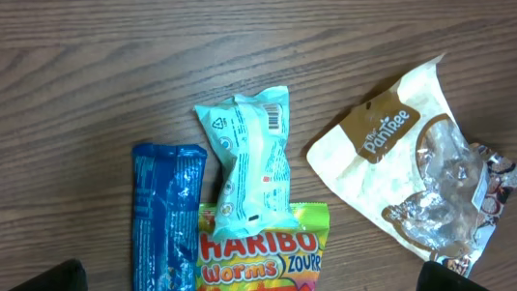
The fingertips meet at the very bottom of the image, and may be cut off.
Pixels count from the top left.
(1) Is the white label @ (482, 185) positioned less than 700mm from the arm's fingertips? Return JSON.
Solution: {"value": true}
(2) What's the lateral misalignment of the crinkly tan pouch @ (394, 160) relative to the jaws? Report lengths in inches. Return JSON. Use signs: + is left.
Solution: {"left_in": -5.7}
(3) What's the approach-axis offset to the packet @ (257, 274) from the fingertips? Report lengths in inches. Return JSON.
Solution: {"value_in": 5.0}
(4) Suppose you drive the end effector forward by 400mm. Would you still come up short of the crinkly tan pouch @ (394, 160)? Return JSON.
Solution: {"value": false}
